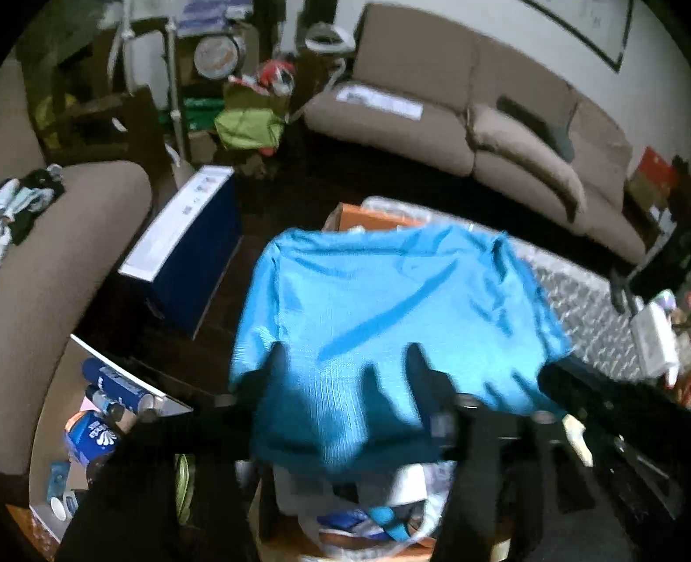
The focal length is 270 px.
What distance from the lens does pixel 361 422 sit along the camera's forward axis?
12.6 centimetres

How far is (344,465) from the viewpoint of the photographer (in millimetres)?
115

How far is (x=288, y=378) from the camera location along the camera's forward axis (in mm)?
142

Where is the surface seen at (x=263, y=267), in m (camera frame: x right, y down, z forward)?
(-0.058, -0.009, 0.186)

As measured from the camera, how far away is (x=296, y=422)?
0.412 feet

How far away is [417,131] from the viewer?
764 mm

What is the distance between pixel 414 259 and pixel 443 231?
0.042 m

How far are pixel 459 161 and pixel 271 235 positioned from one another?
2.255 ft

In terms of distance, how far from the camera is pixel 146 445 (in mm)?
50

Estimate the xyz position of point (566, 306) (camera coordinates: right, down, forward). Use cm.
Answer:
(41.1, 4.8, 37.8)

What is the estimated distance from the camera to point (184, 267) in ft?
1.770

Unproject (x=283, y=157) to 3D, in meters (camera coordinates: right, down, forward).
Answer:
(-0.253, -0.501, 1.009)

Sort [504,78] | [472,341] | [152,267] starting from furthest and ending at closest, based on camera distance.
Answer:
[504,78] → [152,267] → [472,341]

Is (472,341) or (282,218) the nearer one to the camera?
(472,341)

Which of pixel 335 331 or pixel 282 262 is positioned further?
pixel 282 262

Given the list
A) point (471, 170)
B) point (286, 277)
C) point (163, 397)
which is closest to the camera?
point (286, 277)

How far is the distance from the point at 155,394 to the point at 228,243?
566 millimetres

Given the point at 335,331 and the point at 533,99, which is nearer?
the point at 335,331

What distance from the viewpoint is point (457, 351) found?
0.156 m

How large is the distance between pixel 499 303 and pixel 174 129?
1.045 m

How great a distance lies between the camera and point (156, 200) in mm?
501

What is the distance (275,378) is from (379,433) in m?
0.066

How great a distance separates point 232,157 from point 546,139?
1.268 meters
